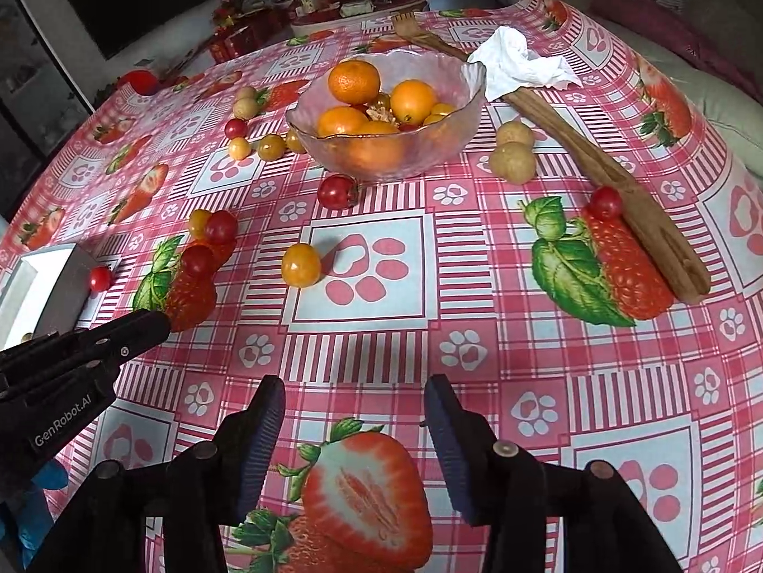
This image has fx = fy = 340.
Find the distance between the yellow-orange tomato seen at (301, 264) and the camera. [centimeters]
16.4
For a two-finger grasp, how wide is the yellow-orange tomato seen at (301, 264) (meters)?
0.019
